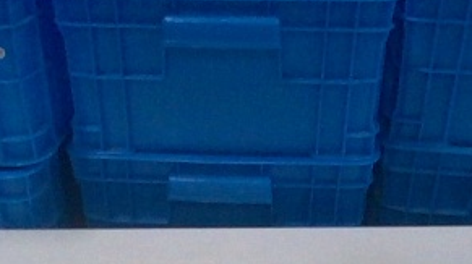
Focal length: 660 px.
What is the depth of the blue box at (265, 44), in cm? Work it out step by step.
True span: about 28.5 cm
Opposite edges: (66, 43), (383, 46)
Span in pixels = sqrt((383 - 66)^2 + (46 - 43)^2) = 317 px
Distance from the camera = focal length * true span / span in pixels = 660 * 28.5 / 317 = 59.3 cm
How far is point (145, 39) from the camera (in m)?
0.587
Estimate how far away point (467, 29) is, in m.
0.615
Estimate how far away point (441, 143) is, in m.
0.676
